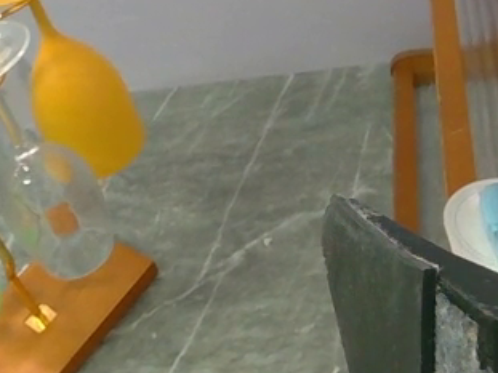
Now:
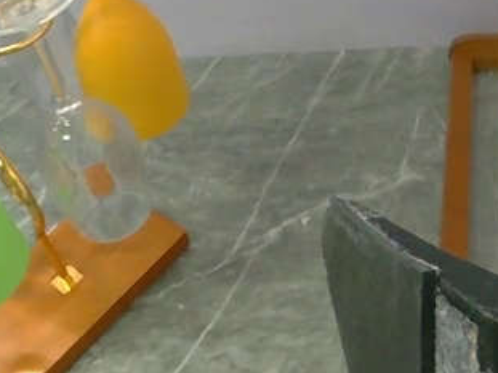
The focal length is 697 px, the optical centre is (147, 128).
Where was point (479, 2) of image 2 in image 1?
[416, 19]
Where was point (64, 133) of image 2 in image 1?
[25, 178]
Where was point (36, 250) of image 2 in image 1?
[8, 292]
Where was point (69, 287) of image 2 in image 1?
[44, 325]
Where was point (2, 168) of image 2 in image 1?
out of view
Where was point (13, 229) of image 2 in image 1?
out of view
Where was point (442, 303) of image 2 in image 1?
on the gripper
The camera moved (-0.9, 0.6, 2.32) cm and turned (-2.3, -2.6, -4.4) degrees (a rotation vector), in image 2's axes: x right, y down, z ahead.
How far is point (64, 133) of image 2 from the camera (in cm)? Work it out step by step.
Same point in image 1: (25, 178)
Lens distortion: small
With the camera's turn undone = (25, 178) rotated by (2.3, 2.6, 4.4) degrees = (55, 142)
Disparity in x = 55 - 64 = -9 px, too small to triangulate
Depth by eye ≈ 43.7 cm
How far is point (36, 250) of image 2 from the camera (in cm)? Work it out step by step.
Same point in image 1: (8, 292)
Lens distortion: small
With the camera's turn undone = (8, 292) rotated by (2.3, 2.6, 4.4) degrees = (31, 252)
Disparity in x = 31 - 36 = -5 px, too small to triangulate
Depth by eye ≈ 68.7 cm
